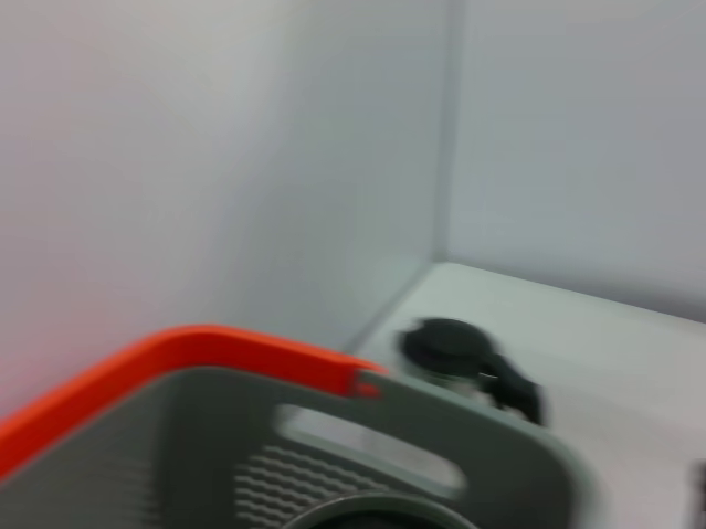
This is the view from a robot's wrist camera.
nearest to cam (the spot at pixel column 332, row 168|the spot at pixel column 601, row 69) ... The spot at pixel column 332, row 168.
point-to-point distance the spot at pixel column 601, row 69–the spot at pixel column 66, row 95 ... 0.643 metres.
the spot at pixel column 598, row 175 ↔ the spot at pixel column 157, row 395 distance ... 0.645 metres.
depth margin the spot at pixel column 598, row 175 over the spot at pixel column 66, row 95 ... 0.506 metres.
depth order the spot at pixel column 148, row 209 vs the spot at pixel column 322, row 251 - farther ... The spot at pixel column 322, row 251.
